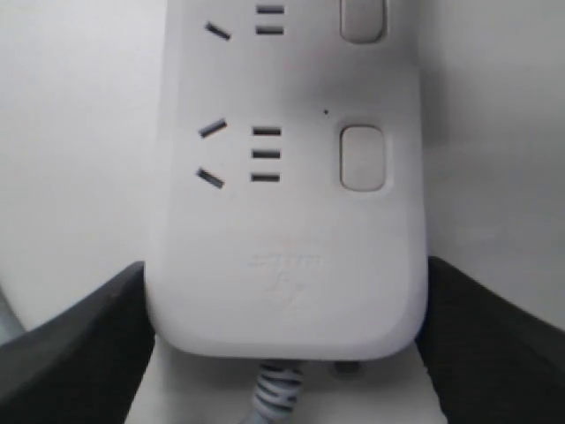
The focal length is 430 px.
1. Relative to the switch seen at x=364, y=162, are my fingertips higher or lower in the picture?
The fingertips are lower in the picture.
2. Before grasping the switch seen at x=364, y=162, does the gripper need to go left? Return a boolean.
False
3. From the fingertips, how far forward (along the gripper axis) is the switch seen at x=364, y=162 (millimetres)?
It's 5 millimetres.
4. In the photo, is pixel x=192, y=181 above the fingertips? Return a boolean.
True.
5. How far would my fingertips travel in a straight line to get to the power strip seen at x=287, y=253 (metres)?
Something like 0.023 metres.
